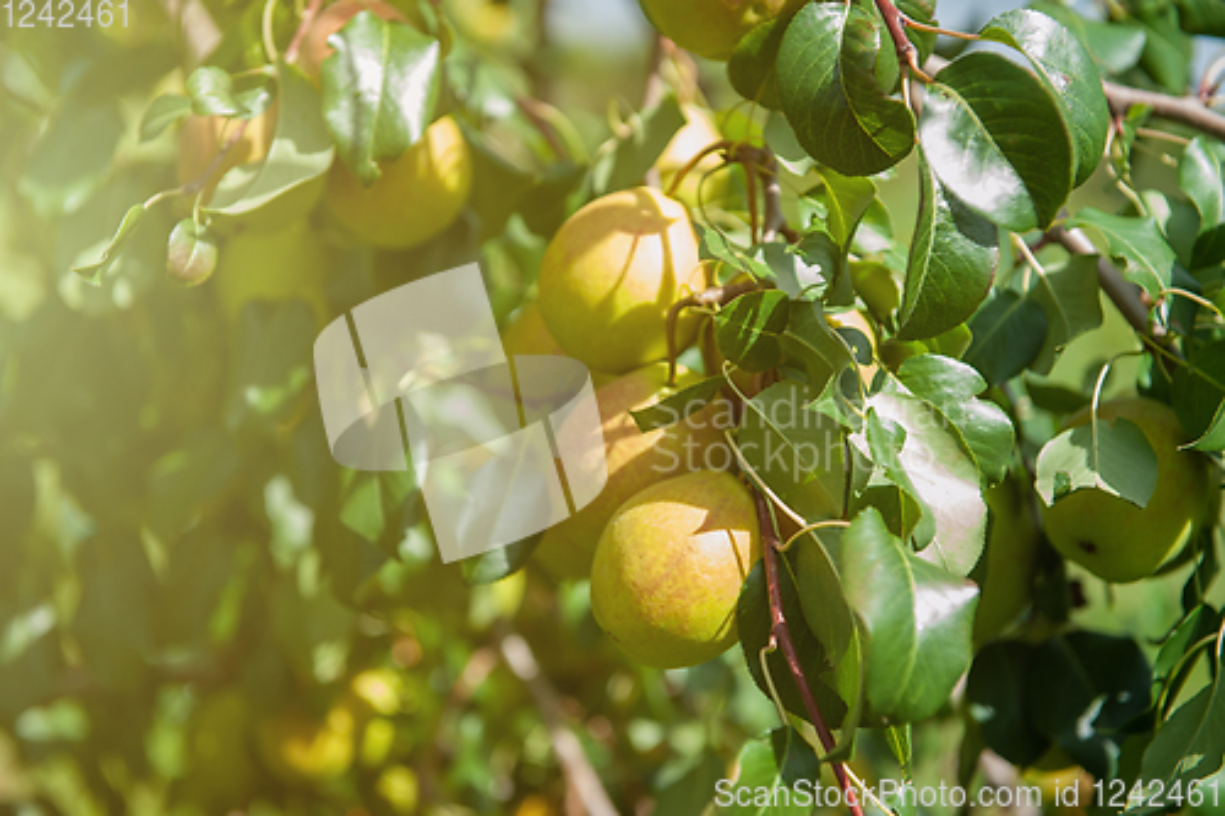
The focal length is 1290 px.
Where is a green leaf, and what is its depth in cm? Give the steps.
Location: (907, 621)
Edge pixels: (870, 508), (934, 711)
Span in the image = √((934 − 870)² + (711 − 508)²) = 213 px
Real span ≈ 8.0 cm
Depth = focal length × real span / span in the image = 1290 × 8.0 / 213 = 48.5 cm
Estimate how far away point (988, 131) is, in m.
0.541
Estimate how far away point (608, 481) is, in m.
0.630
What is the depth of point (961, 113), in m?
0.547
